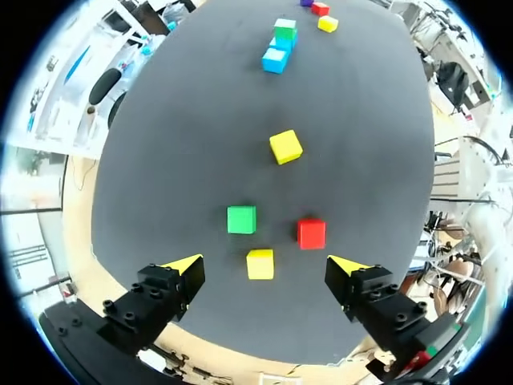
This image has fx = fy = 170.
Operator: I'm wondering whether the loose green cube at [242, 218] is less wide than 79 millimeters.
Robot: Yes.
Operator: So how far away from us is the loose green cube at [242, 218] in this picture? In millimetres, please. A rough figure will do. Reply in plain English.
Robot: The camera is 191 millimeters from the loose green cube at [242, 218].
